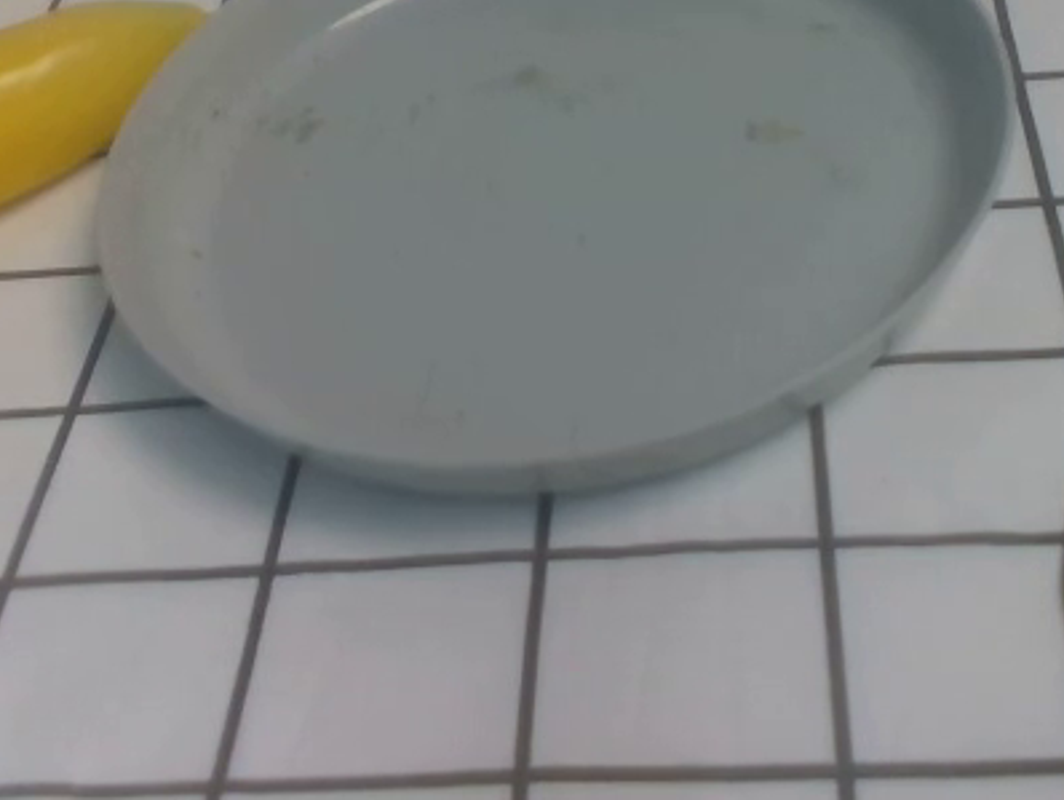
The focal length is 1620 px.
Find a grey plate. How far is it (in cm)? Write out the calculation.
Location: (541, 161)
Endpoints: (97, 230), (1006, 134)
Apparent span = sqrt((1006 - 97)^2 + (230 - 134)^2) = 914 px
Actual span ≈ 18.9 cm
Distance from the camera = focal length * actual span / apparent span = 1620 * 18.9 / 914 = 33.5 cm
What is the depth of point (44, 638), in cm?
28.7
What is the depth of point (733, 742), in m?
0.251
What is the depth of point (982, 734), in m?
0.246
